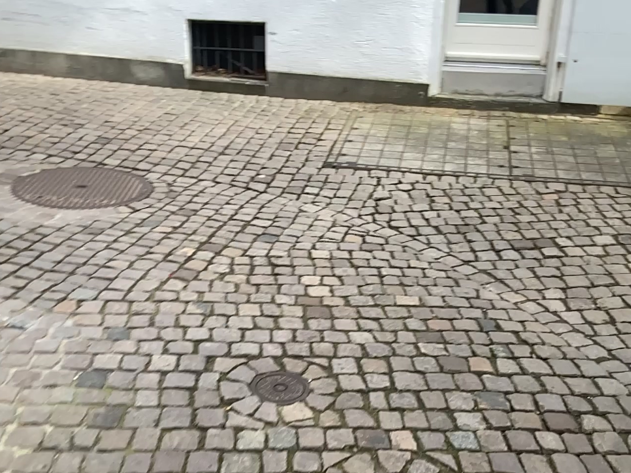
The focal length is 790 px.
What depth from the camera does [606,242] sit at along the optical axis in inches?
148

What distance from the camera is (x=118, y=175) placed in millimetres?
4510

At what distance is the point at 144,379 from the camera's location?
2.51 metres

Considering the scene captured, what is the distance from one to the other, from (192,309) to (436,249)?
125cm

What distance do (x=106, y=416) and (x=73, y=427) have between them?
0.10 m

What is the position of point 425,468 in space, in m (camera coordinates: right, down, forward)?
(0.31, 0.65, 2.17)

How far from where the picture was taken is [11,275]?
316 centimetres

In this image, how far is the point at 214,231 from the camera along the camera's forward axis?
12.3 feet

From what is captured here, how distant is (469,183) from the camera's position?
452cm

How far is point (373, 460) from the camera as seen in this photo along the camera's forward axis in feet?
7.19

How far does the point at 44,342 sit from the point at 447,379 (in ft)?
4.53

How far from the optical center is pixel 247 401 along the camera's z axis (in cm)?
243

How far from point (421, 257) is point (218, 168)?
5.43 ft

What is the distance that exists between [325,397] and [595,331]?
3.79ft

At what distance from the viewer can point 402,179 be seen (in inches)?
180

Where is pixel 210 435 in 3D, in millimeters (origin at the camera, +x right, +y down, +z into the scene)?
(-304, 576, 2261)

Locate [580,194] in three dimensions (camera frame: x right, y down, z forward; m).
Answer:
(1.45, -0.23, 4.34)
